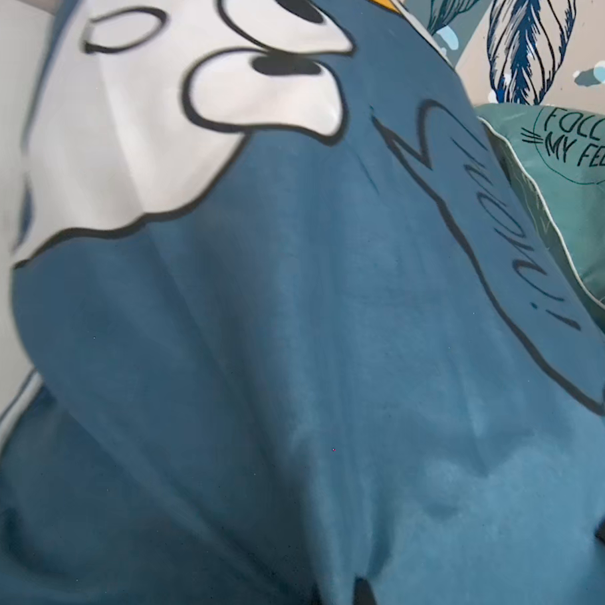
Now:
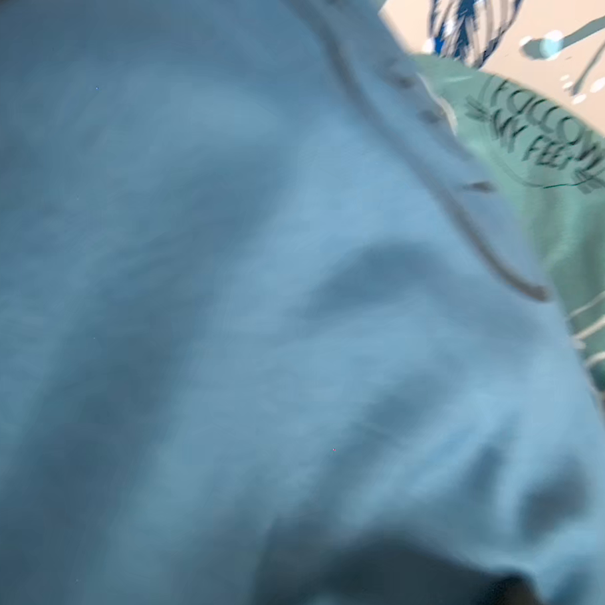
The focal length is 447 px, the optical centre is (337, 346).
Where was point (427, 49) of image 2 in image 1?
[491, 99]
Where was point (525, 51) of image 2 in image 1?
[578, 82]
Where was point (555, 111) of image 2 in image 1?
[602, 122]
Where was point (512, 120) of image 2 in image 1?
[564, 137]
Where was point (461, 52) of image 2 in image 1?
[521, 94]
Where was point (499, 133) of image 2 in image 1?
[553, 149]
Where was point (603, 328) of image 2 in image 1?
out of view
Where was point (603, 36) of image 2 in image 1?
out of view
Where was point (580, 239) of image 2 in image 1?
out of view
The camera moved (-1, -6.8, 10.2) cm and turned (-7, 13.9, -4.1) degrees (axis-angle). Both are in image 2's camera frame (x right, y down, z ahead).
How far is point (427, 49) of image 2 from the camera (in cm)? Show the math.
Match in image 1: (491, 99)
Lens distortion: small, but non-square pixels can throw off triangulation
Estimated depth ~ 41.1 cm
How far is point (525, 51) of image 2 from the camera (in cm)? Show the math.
Match in image 1: (578, 82)
Lens distortion: small, but non-square pixels can throw off triangulation
Estimated depth ~ 43.2 cm
